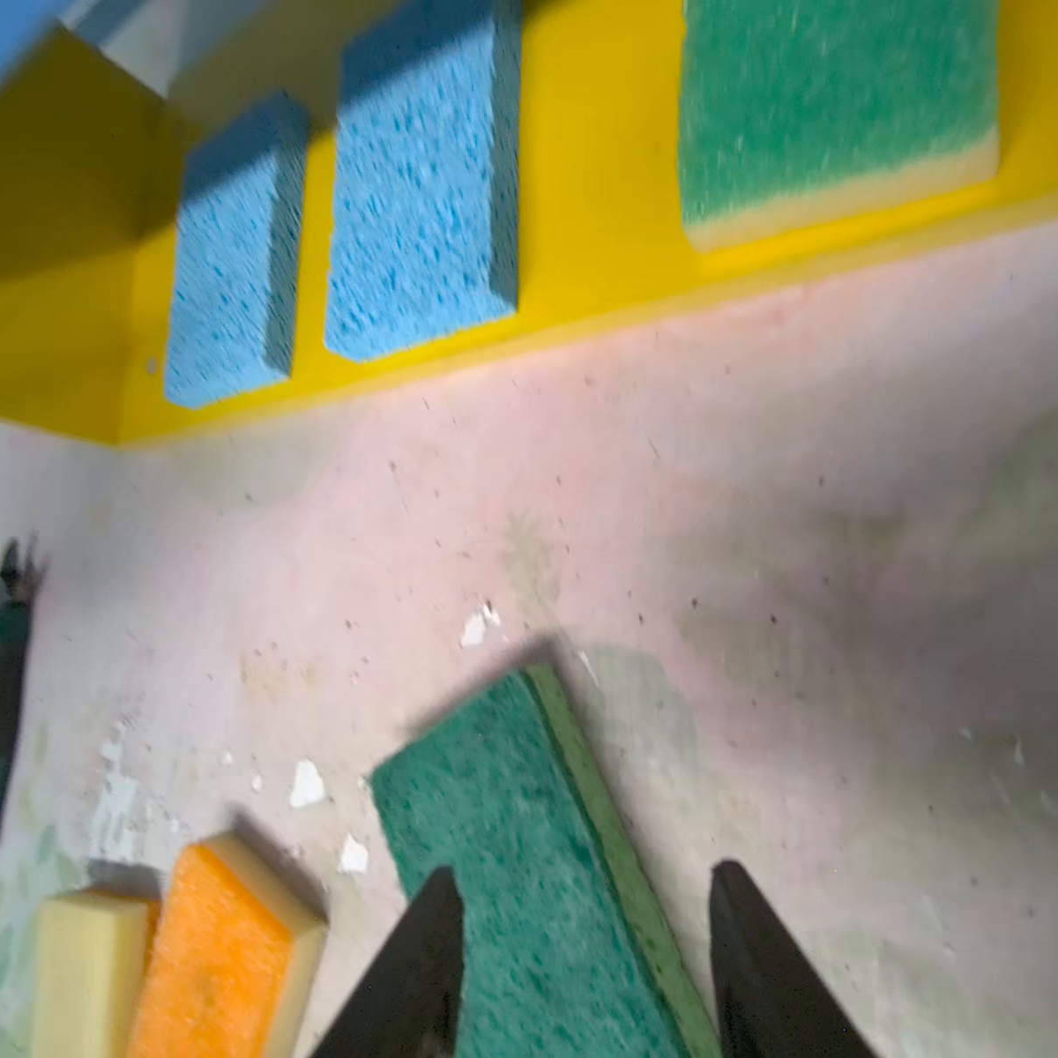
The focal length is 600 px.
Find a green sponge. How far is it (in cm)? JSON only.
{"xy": [835, 97], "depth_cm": 13.6}
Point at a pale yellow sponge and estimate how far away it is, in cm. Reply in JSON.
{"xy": [94, 927], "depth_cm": 26.6}
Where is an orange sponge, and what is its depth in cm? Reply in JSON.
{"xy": [235, 953], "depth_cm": 21.7}
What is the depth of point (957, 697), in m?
0.138
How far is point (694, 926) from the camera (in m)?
0.159
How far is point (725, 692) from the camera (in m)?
0.163
